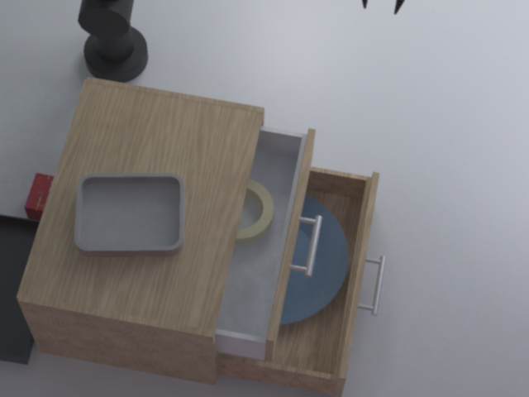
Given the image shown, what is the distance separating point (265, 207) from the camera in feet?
6.190

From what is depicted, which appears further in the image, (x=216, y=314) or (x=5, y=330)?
(x=5, y=330)

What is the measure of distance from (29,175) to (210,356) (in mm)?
525

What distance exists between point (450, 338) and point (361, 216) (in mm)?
252

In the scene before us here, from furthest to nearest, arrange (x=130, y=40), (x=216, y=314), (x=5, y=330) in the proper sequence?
(x=130, y=40) > (x=5, y=330) > (x=216, y=314)

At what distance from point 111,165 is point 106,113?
0.095 meters

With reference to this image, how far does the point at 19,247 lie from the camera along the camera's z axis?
1995mm

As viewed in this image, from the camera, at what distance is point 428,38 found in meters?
2.221

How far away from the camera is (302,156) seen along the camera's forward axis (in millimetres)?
1858

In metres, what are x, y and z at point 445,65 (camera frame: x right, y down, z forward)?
(0.342, -0.250, 2.193)

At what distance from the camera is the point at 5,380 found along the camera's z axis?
74.33 inches

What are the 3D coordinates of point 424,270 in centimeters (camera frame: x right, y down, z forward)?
(27.5, 12.4, 199.6)

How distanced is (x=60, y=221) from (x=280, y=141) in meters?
0.387

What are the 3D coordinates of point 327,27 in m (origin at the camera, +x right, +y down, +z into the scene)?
(0.121, -0.327, 2.228)

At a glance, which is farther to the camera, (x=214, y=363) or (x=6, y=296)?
(x=6, y=296)

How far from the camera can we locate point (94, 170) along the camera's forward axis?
182.3 cm

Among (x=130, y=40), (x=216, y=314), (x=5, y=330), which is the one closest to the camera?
(x=216, y=314)

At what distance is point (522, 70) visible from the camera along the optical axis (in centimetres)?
219.2

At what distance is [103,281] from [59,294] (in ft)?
0.224

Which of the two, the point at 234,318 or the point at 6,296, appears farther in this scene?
the point at 6,296

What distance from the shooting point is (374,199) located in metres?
1.942

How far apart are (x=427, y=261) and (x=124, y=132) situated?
1.864 feet

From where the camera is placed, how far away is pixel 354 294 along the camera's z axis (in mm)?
1862
